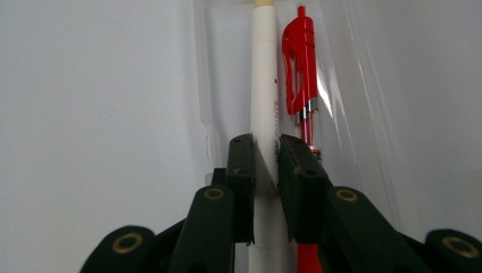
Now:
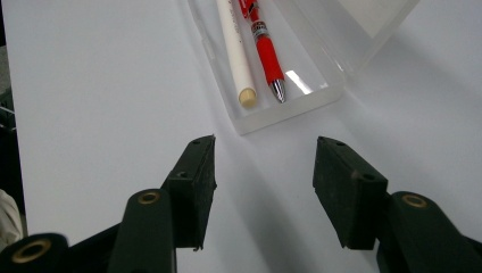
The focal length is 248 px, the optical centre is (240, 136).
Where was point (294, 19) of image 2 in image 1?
[366, 143]
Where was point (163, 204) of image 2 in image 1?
on the gripper
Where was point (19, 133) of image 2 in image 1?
out of view
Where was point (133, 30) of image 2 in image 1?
[99, 63]
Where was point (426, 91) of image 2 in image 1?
out of view
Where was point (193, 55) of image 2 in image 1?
[190, 161]
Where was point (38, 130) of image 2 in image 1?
out of view
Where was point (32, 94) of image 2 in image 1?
out of view
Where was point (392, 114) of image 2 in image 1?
out of view
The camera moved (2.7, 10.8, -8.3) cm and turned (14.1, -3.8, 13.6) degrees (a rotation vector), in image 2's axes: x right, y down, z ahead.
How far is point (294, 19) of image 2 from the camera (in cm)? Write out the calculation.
Same point in image 1: (366, 143)
Lens distortion: small
Without the rotation = (366, 143) rotated by (-14.1, 3.8, -13.6) degrees = (396, 172)
Parallax in y = 172 - 19 = 153 px
Pixels from centre = 172 - 136 = 36 px
Depth = (focal length * move down - pixels from centre * move ahead) / parallax = (248 * 10.8 - 36 * (-8.3)) / 153 = (2678.4 - (-298.8)) / 153 = 2977.2 / 153 = 19.5 cm
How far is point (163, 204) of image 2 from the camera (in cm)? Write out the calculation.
Same point in image 1: it moves with the camera, so can't triangulate
Estimated depth ~ 6.4 cm
